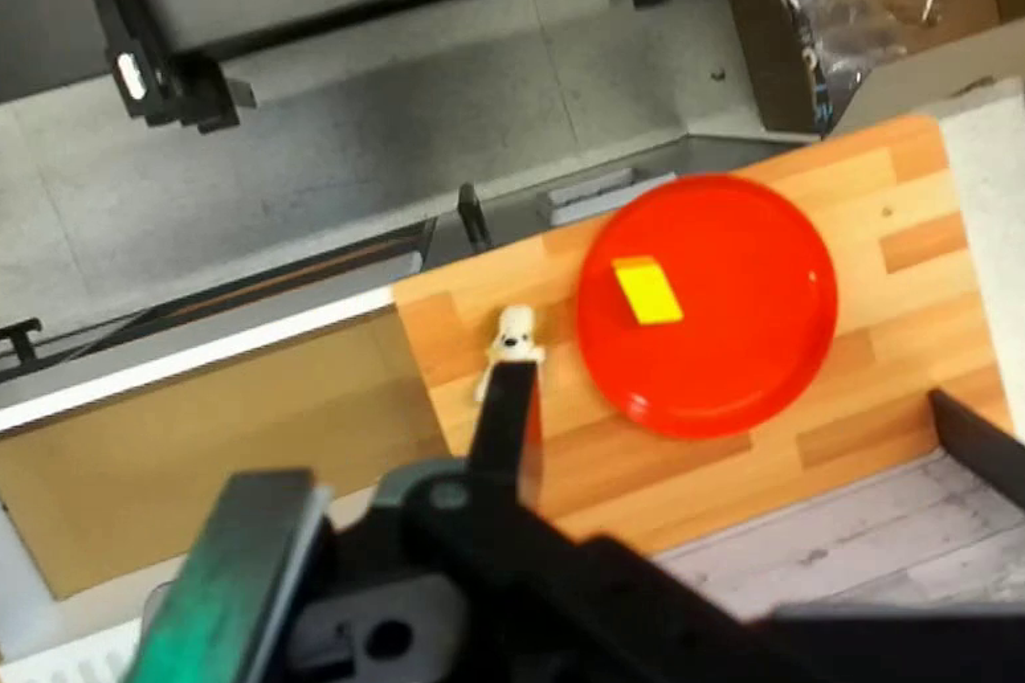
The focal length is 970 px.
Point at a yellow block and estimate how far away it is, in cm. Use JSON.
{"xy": [646, 293], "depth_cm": 63.8}
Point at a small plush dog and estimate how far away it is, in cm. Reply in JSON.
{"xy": [513, 334], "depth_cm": 62.9}
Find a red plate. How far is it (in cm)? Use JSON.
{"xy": [722, 379], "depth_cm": 66.5}
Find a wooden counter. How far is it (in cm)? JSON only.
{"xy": [922, 245], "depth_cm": 68.5}
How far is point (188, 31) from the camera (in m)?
0.46
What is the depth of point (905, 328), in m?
0.69
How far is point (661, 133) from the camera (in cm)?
121.1
